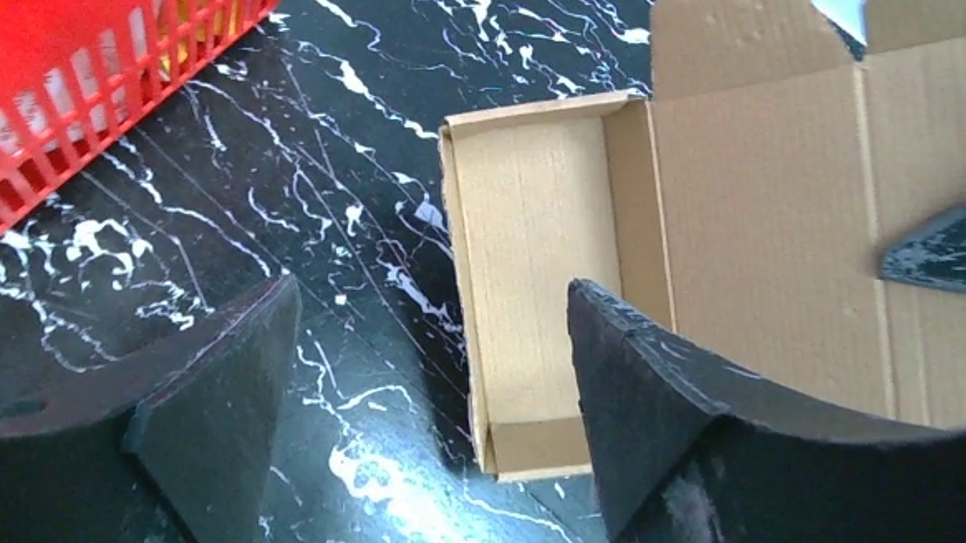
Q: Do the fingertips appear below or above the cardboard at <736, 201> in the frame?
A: below
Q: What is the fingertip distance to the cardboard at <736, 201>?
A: 182 mm
